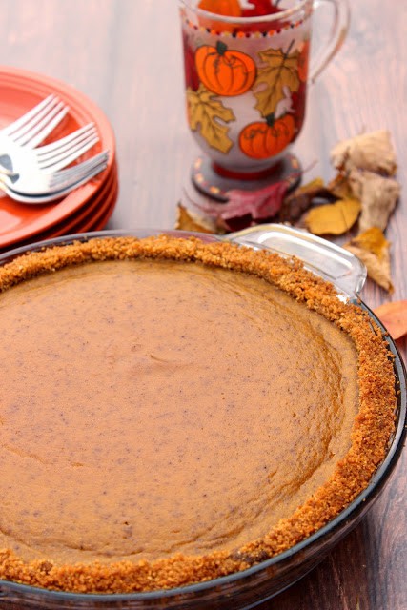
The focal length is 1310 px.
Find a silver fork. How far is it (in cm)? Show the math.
Pixel: (66, 149)
Endpoints: (36, 163), (96, 132)
Size in pixels = sqrt((96 - 36)^2 + (163 - 132)^2) = 68 px
True size ≈ 4.8 cm
Distance = focal length * true size / size in pixels = 1310 * 4.8 / 68 = 92.5 cm
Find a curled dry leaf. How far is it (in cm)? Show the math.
Pixel: (374, 255)
Endpoints: (363, 233), (391, 292)
Size in pixels = sqrt((391 - 363)^2 + (292 - 233)^2) = 65 px
True size ≈ 4.5 cm
Distance = focal length * true size / size in pixels = 1310 * 4.5 / 65 = 90.7 cm
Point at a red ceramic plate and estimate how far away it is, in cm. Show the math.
Pixel: (90, 213)
Endpoints: (41, 238), (117, 192)
Size in pixels = sqrt((117 - 41)^2 + (238 - 192)^2) = 89 px
True size ≈ 6.1 cm
Distance = focal length * true size / size in pixels = 1310 * 6.1 / 89 = 89.8 cm
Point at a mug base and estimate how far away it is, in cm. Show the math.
Pixel: (244, 180)
Endpoints: (192, 181), (301, 172)
Size in pixels = sqrt((301 - 192)^2 + (181 - 172)^2) = 109 px
True size ≈ 8.2 cm
Distance = focal length * true size / size in pixels = 1310 * 8.2 / 109 = 98.6 cm
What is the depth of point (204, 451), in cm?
72.2
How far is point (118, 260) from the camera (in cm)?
83.0
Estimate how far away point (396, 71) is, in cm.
108.5
